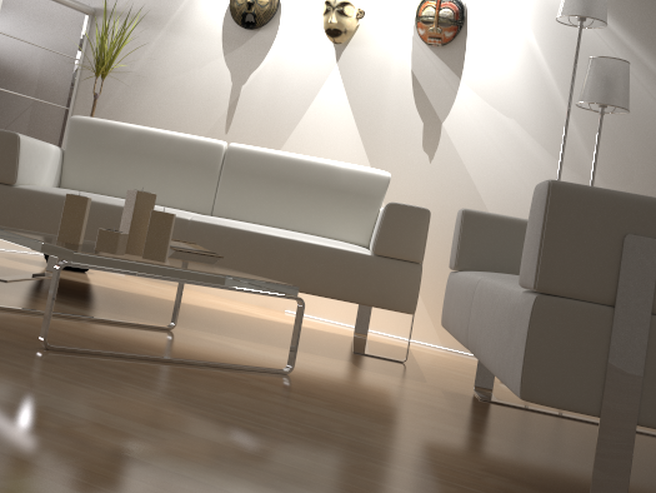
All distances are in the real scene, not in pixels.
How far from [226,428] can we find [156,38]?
14.1 ft

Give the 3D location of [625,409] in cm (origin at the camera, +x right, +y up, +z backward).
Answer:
(50, -27, -200)

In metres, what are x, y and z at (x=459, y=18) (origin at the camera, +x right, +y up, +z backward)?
(0.65, 1.11, -5.33)

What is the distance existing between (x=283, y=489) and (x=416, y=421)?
3.55ft

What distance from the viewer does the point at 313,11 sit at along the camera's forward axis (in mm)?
5723

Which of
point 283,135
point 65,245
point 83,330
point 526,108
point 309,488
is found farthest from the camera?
point 283,135

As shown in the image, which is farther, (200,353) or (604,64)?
(604,64)

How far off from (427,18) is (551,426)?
262cm

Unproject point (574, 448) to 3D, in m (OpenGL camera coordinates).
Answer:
(0.61, -0.49, -2.94)

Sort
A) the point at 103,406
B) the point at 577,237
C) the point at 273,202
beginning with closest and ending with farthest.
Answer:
the point at 577,237 < the point at 103,406 < the point at 273,202

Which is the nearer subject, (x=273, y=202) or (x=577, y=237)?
(x=577, y=237)

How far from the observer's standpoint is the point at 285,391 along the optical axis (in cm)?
290

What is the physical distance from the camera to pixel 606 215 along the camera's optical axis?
2001 mm

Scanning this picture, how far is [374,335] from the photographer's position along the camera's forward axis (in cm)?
528

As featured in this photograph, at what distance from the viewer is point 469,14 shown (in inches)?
210

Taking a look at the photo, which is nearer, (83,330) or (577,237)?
(577,237)

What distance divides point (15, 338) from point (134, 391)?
0.57 meters

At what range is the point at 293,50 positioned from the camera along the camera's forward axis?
5.76m

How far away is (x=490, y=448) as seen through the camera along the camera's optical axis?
266 cm

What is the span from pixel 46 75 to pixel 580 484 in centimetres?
488

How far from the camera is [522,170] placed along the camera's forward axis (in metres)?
5.18

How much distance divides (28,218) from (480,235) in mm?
1726

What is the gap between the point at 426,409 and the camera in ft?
10.2
